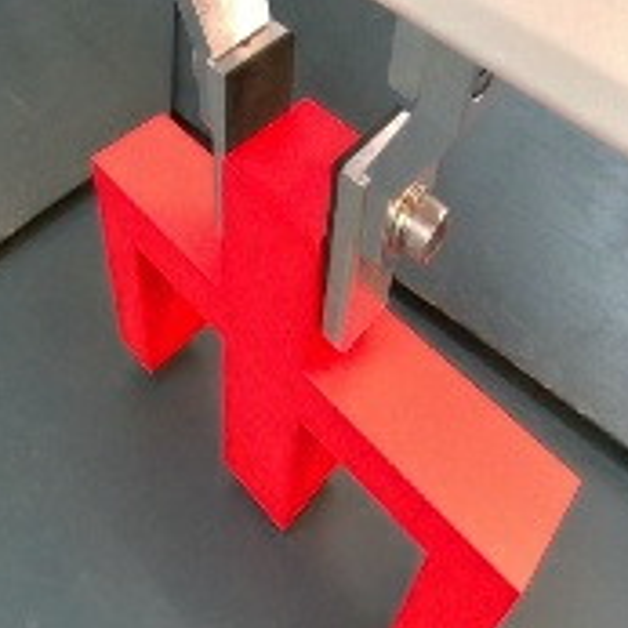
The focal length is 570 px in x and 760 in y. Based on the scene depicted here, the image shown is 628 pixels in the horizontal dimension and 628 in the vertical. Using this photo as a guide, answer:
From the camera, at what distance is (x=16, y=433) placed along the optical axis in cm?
21.1

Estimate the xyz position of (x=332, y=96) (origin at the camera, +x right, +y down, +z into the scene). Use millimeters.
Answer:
(8, -81, 291)

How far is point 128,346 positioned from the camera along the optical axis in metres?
0.226

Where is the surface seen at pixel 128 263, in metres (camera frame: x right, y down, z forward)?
(-0.066, -0.014, 0.199)

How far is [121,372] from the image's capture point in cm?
23.3

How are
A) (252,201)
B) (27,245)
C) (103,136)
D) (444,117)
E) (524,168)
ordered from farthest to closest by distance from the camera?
1. (103,136)
2. (27,245)
3. (524,168)
4. (252,201)
5. (444,117)

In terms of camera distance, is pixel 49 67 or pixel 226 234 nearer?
pixel 226 234

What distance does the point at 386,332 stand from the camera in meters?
0.160

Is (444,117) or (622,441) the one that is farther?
(622,441)

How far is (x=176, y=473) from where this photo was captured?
0.209m

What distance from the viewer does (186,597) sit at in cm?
18.3

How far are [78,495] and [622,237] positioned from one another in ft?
0.723

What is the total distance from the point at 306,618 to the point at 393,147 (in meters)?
0.126

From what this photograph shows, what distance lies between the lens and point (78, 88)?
0.291 m

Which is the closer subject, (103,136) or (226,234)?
(226,234)

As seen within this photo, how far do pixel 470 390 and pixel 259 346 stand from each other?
0.187ft

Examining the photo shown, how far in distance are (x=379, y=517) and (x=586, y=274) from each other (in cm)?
11.2

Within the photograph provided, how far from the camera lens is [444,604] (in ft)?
0.478

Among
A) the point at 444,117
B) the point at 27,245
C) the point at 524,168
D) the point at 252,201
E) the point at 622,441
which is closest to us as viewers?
the point at 444,117

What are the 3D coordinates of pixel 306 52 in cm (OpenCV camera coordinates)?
(-0.4, -9.9, 29.7)

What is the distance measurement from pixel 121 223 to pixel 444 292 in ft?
0.462

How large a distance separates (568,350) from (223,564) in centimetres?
15.0

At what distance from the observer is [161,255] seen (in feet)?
0.587
